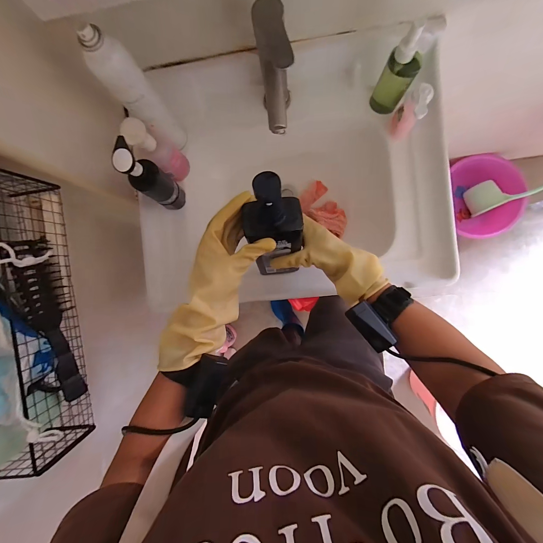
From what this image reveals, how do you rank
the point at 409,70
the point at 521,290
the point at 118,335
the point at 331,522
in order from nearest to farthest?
the point at 331,522, the point at 409,70, the point at 118,335, the point at 521,290

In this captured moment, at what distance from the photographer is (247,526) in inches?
6.48

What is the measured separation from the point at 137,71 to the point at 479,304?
5.553 ft

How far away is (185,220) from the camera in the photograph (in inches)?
21.31

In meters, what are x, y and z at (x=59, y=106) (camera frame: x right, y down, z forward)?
(-0.294, -0.228, 0.344)

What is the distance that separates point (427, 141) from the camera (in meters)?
0.456

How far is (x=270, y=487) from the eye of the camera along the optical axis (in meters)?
0.186

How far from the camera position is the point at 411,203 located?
19.13 inches

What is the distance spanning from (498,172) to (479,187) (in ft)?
0.261

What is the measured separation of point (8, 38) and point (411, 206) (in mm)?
632

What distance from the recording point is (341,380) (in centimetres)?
29.8

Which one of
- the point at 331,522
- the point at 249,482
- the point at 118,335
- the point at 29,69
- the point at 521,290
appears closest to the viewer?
the point at 331,522

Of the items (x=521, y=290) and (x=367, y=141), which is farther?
(x=521, y=290)

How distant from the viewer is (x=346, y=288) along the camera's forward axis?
374mm

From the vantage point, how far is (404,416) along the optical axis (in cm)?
22.3

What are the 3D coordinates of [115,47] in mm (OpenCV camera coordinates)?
(-196, -282, 313)

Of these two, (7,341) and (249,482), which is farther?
(7,341)

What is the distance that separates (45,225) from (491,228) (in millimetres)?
1495

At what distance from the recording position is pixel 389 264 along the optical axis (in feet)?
1.571

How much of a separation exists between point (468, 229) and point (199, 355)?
1360mm

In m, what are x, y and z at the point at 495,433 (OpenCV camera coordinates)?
(0.196, 0.141, 0.218)

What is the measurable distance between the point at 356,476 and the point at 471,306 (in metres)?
1.561

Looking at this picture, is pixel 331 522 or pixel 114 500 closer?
pixel 331 522
